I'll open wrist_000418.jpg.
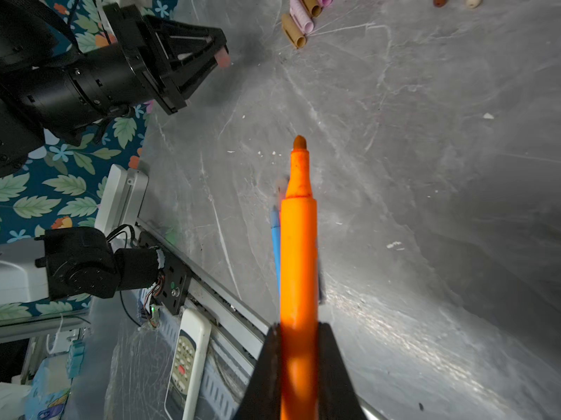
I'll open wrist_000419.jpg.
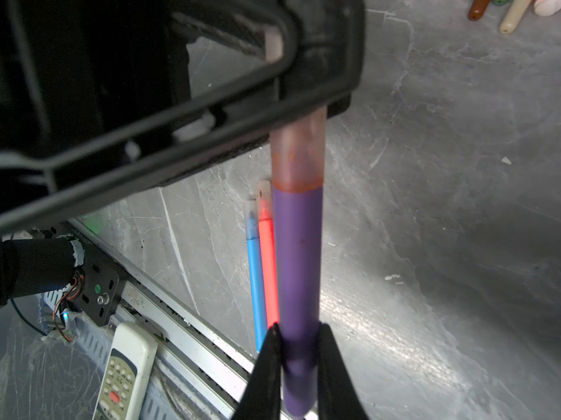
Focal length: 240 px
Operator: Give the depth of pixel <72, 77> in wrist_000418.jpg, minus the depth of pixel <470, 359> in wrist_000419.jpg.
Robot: 7.5cm
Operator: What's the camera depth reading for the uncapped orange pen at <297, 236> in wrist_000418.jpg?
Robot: 9.2cm
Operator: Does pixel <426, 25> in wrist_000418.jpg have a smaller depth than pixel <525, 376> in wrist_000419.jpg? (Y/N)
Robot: N
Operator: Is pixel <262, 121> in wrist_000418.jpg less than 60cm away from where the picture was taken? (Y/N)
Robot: Y
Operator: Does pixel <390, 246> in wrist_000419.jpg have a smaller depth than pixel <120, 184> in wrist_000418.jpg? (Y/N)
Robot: Y
